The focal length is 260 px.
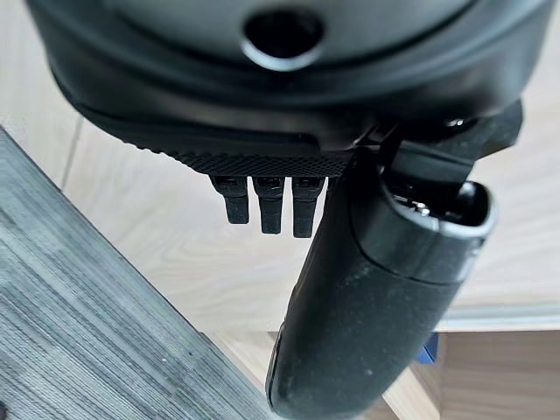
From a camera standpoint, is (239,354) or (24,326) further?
(239,354)

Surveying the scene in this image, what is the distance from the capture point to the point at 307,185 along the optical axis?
0.122m

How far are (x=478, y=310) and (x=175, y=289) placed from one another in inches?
22.49

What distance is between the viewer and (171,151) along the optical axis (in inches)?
2.64

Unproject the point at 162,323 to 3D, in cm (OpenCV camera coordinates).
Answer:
(-30.9, 24.5, 63.1)

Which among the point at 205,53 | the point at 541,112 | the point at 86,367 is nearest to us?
the point at 205,53

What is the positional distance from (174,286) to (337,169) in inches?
23.75

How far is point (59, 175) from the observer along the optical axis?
508 millimetres

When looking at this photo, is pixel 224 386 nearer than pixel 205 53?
No

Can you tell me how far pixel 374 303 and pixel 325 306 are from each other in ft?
0.035

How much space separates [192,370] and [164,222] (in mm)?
424

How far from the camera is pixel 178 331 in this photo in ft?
2.140

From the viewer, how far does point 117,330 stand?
570 mm

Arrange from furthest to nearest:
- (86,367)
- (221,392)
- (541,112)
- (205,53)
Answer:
(221,392)
(86,367)
(541,112)
(205,53)

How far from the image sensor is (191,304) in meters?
0.623

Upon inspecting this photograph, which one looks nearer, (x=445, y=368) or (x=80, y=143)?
(x=80, y=143)

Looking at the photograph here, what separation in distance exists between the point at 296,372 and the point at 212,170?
0.217 feet

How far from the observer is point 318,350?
0.065 m

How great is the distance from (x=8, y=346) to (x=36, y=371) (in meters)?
0.064

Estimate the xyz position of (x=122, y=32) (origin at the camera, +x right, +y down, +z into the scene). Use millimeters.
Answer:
(-26, -28, 40)

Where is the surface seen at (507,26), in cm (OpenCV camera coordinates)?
(3.0, -2.7, 3.7)

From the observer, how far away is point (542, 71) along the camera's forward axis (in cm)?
13.3

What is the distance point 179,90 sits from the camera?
47 millimetres
